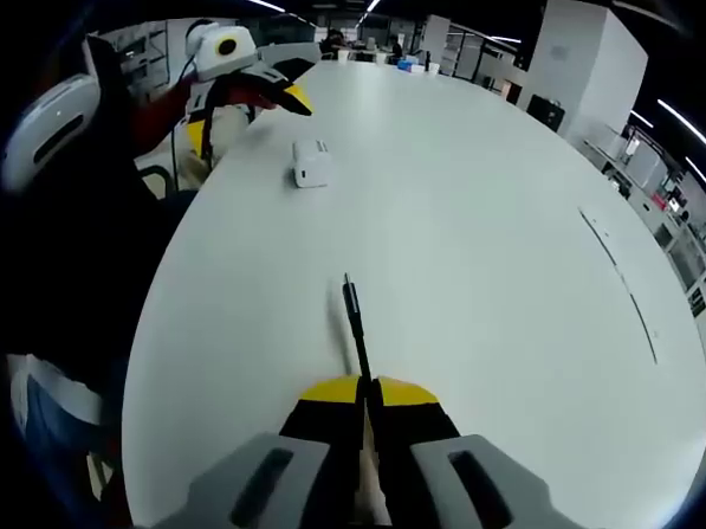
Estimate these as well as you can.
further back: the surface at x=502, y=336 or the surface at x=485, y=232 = surface at x=485, y=232
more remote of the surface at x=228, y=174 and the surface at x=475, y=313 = surface at x=228, y=174
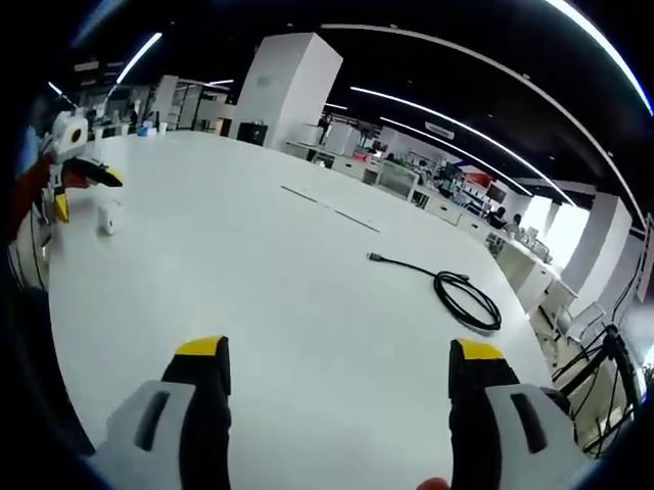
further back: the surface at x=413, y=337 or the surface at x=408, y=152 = surface at x=408, y=152
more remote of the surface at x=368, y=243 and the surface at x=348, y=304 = surface at x=368, y=243
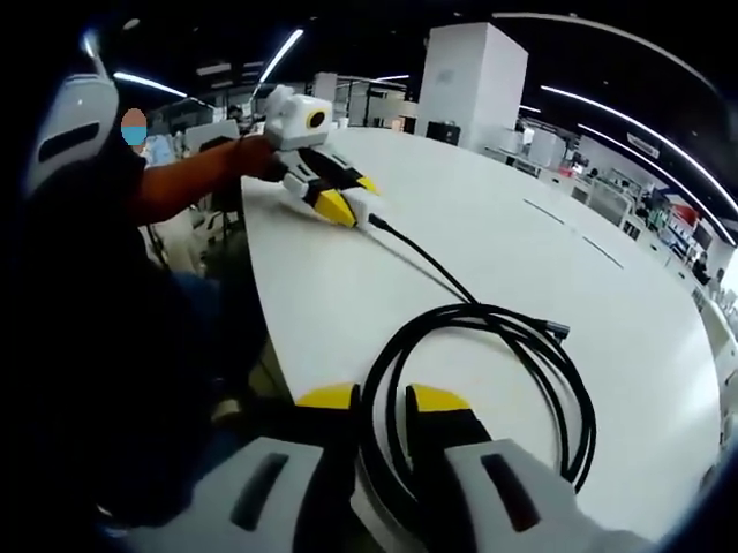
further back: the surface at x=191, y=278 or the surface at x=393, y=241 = surface at x=191, y=278
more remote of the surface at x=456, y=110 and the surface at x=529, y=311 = surface at x=456, y=110
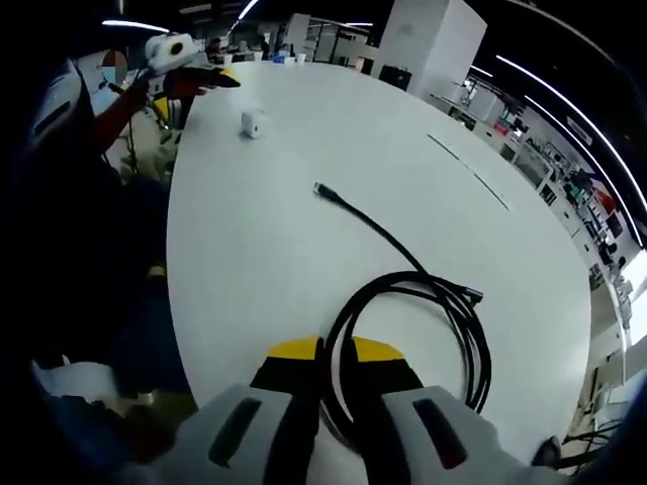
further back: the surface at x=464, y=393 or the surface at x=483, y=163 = surface at x=483, y=163
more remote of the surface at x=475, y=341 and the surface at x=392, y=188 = surface at x=392, y=188
